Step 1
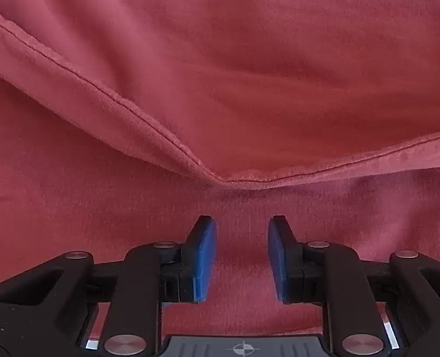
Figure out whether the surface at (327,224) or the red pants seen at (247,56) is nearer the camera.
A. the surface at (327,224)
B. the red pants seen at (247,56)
A
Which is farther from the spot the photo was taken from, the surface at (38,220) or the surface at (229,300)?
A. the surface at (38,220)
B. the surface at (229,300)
A
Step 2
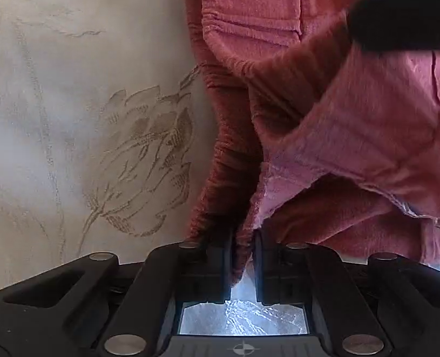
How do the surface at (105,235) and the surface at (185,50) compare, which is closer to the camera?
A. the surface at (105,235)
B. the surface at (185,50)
A
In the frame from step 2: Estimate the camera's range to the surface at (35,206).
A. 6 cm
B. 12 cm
B
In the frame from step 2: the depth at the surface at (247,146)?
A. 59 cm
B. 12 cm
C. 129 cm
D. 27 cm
B
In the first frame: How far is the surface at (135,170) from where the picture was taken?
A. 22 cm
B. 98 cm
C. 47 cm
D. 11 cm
A
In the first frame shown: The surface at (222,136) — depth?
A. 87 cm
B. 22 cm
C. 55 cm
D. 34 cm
B
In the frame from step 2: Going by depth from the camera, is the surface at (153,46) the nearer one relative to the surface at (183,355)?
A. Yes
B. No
B
